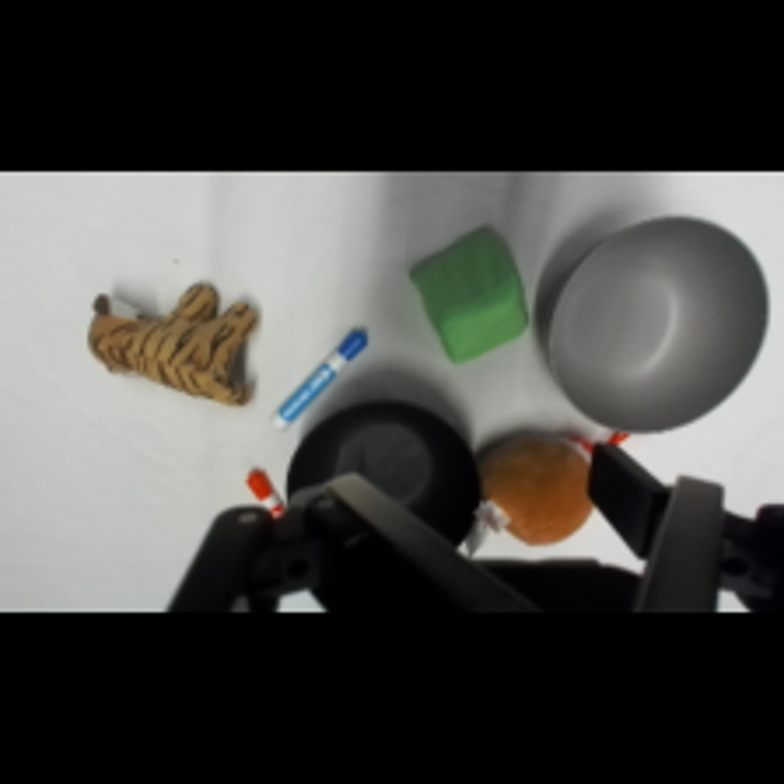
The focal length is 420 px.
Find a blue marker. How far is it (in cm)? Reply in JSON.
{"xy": [355, 344], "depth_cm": 38.9}
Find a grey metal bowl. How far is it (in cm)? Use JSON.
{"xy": [666, 316], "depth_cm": 39.4}
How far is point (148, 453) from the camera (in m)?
0.432
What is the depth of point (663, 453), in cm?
44.0
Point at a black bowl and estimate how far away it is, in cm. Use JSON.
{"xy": [414, 460], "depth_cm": 43.7}
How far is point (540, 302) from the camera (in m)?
0.395
